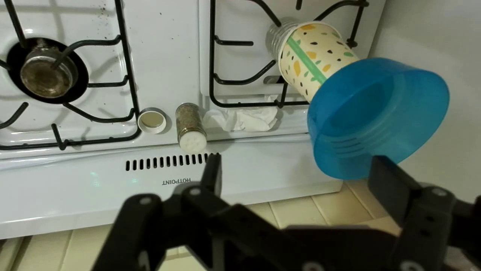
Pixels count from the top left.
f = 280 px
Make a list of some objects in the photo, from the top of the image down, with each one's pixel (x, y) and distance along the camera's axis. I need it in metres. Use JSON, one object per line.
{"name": "patterned paper cup", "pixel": [307, 54], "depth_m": 0.297}
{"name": "blue plastic bowl", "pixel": [369, 108], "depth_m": 0.287}
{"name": "crumpled white paper", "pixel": [262, 119], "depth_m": 0.500}
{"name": "white round lid", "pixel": [152, 120], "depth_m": 0.459}
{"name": "spice jar", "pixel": [191, 135], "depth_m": 0.395}
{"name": "white round lid", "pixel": [193, 142], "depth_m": 0.400}
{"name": "white gas stove", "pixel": [71, 160], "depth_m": 0.457}

